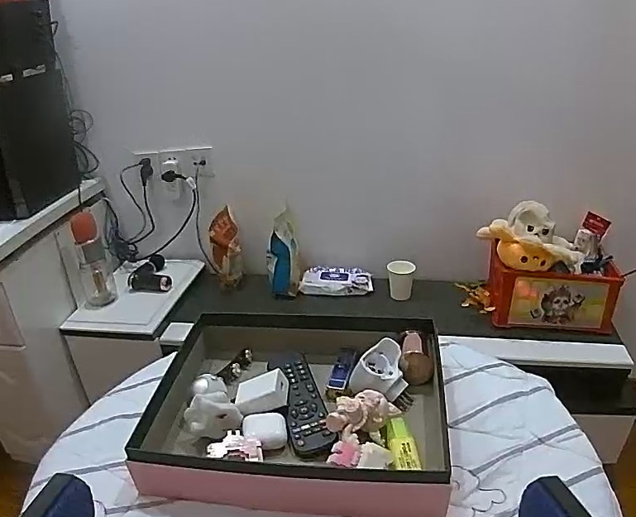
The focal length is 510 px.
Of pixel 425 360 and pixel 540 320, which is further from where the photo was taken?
pixel 540 320

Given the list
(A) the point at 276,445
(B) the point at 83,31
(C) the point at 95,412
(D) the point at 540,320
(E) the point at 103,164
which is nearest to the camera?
(A) the point at 276,445

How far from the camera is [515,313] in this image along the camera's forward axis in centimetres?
118.1

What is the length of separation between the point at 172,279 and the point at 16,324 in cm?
47.3

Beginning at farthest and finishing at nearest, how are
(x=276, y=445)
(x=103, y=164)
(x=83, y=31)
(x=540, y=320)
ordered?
(x=103, y=164)
(x=83, y=31)
(x=540, y=320)
(x=276, y=445)

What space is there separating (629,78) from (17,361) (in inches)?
68.66

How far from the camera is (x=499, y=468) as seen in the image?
0.42 metres

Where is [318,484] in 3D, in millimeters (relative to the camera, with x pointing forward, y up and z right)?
(378, -179, 1)

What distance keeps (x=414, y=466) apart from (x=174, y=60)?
4.071ft

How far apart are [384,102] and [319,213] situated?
1.170ft

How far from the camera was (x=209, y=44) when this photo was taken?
1.27 metres

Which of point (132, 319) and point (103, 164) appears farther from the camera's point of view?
point (103, 164)

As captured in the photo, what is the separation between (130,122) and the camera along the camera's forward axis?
1.39 m

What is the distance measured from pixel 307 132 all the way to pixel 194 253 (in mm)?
506

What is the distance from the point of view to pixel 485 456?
0.44m

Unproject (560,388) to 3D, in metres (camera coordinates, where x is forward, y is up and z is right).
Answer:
(1.102, -0.294, 0.587)

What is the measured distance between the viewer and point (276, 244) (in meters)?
1.31

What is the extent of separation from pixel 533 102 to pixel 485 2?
11.14 inches

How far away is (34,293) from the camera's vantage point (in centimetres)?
113.9

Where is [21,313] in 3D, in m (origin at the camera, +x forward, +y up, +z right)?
(1.092, -0.111, -0.722)

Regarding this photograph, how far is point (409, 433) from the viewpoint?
456 mm

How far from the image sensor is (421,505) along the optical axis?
0.38 meters

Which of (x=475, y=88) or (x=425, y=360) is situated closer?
(x=425, y=360)
